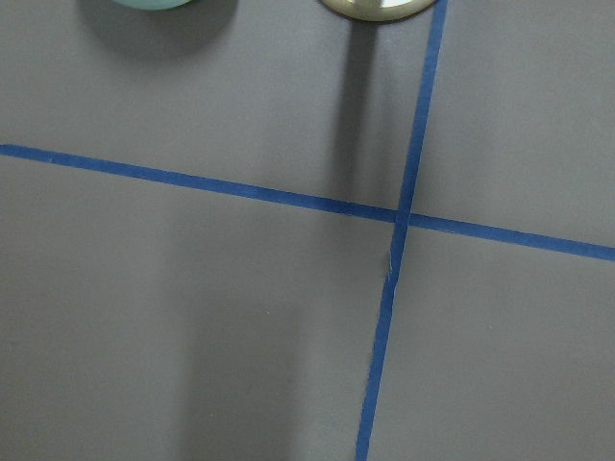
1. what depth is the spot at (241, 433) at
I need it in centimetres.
about 34 centimetres
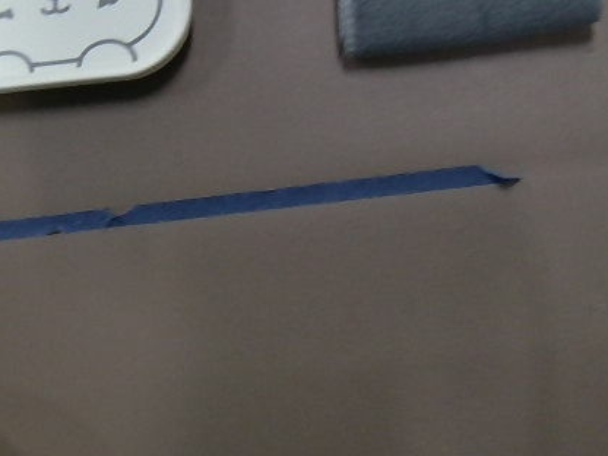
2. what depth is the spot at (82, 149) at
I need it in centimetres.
about 34 centimetres
